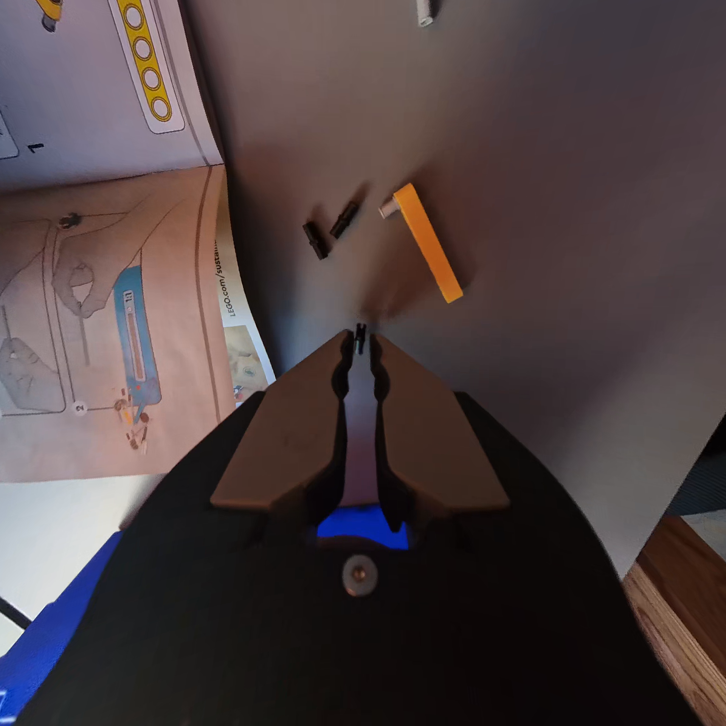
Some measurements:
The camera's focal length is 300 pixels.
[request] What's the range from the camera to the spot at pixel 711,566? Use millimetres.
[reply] Roughly 661 millimetres
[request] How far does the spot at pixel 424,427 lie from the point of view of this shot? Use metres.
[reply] Roughly 0.083 metres
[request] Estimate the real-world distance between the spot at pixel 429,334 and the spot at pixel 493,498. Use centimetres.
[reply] Roughly 10.6 centimetres
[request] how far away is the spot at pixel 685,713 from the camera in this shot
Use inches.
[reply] Roughly 1.6 inches
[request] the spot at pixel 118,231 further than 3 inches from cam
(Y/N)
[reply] Y
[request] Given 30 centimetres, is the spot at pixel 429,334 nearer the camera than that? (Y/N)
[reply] Y
